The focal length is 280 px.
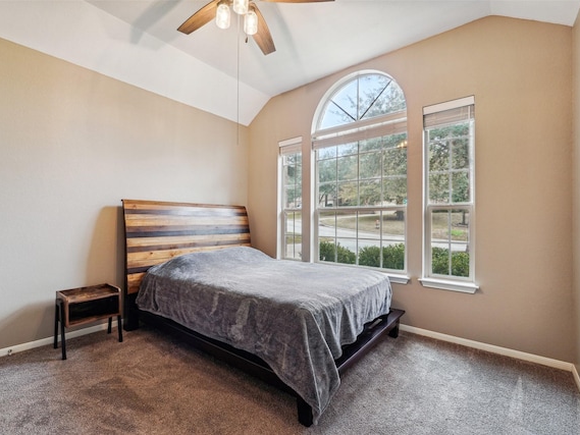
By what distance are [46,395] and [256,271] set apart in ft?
6.01

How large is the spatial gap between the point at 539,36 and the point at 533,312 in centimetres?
230

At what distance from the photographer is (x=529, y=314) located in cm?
247

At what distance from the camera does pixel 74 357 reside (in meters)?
2.34

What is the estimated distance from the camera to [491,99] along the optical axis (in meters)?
2.64

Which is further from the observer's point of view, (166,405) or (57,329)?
(57,329)

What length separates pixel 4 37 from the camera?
2315 millimetres

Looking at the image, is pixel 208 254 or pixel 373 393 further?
pixel 208 254

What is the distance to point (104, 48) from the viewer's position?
277cm

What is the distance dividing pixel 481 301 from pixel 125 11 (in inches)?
166

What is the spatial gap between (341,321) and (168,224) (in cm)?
235

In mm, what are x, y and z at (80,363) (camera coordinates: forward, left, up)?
(2249, 1752, -1214)

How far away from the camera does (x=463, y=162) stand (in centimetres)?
284

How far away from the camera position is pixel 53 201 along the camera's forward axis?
103 inches

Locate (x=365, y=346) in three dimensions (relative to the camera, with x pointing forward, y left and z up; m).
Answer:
(2.23, -0.58, -1.01)

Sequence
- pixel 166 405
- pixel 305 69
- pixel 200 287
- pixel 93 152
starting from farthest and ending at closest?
pixel 305 69 > pixel 93 152 > pixel 200 287 > pixel 166 405

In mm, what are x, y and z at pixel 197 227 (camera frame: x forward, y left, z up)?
(3639, 1230, -134)

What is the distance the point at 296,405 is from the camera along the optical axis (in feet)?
6.00

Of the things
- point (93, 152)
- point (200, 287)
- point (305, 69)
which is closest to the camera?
point (200, 287)

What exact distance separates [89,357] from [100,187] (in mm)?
1668

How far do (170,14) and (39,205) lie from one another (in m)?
2.17

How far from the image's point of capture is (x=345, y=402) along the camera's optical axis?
6.13 feet
